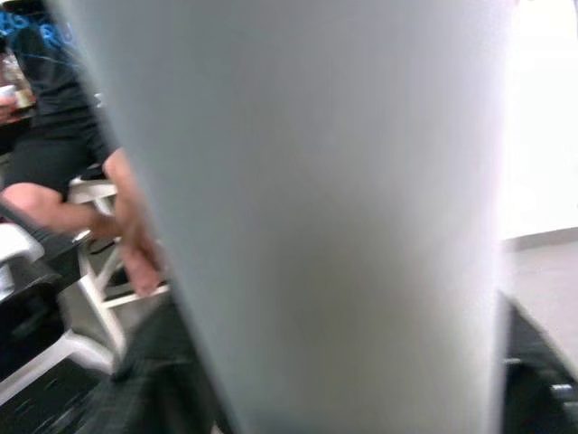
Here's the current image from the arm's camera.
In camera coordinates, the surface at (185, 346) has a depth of 0.06 meters.
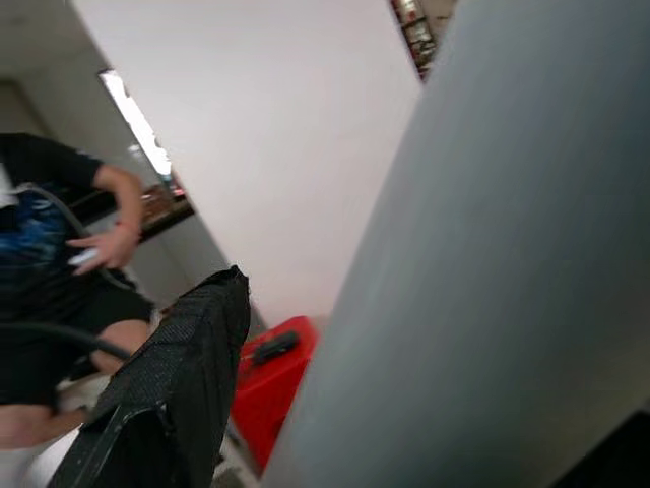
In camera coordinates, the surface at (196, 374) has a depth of 0.07 meters.
